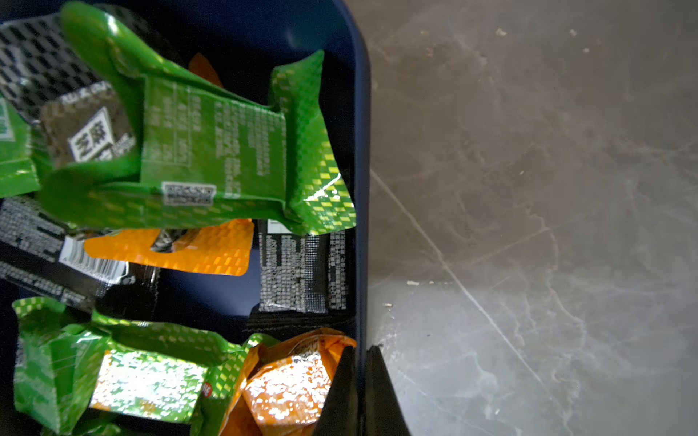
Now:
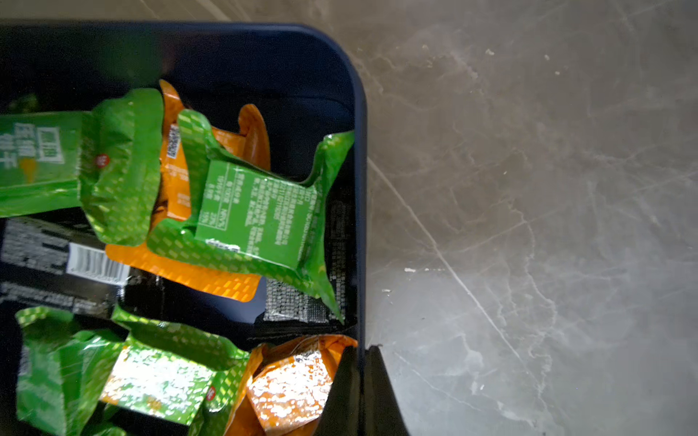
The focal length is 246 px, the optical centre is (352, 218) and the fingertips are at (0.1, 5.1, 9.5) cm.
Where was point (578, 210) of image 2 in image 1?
[613, 214]
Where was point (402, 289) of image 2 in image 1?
[405, 304]
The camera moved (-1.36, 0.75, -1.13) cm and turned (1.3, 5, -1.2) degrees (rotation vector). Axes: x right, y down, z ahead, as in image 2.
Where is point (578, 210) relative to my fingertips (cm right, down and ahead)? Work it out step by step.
Same point in image 1: (613, 214)
Lens distortion: small
Without the rotation = (613, 214) rotated by (-1.3, -5, 1.2) degrees = (571, 224)
Shift in y = 224 - 210 = 14 px
Pixels from centre = 224 - 218 = 6 px
Depth = (focal length * move down - pixels from centre * move ahead) / shift = (246 * 0.75 - 6 * (-1.13)) / 14 = (184.5 - (-6.78)) / 14 = 191.28 / 14 = 13.7 cm
Right of the camera = (x - centre x) * depth / focal length = (578 - 352) * 13.7 / 246 = 12.6 cm
Down from the camera = (y - centre y) * depth / focal length = (210 - 218) * 13.7 / 246 = -0.4 cm
Offset = (right, down, depth) - fingertips = (12.6, -0.4, 13.7) - (0.1, 5.1, 9.5) = (12.5, -5.5, 4.2) cm
Between the fingers? no
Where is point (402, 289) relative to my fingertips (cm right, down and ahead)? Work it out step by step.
Same point in image 1: (405, 304)
Lens distortion: small
Without the rotation = (405, 304) rotated by (-1.3, -5, 1.2) degrees = (381, 310)
Shift in x = 381 - 402 = -21 px
Pixels from centre = 381 - 352 = 29 px
Depth = (focal length * move right - pixels from centre * move ahead) / shift = (246 * (-1.36) - 29 * (-1.13)) / (-21) = (-334.56 - (-32.77)) / (-21) = -301.79 / (-21) = 14.4 cm
Right of the camera ≈ 2.9 cm
Down from the camera ≈ 3.9 cm
Offset = (right, down, depth) - fingertips = (2.9, 3.9, 14.4) - (0.1, 5.1, 9.5) = (2.8, -1.2, 4.9) cm
Between the fingers? no
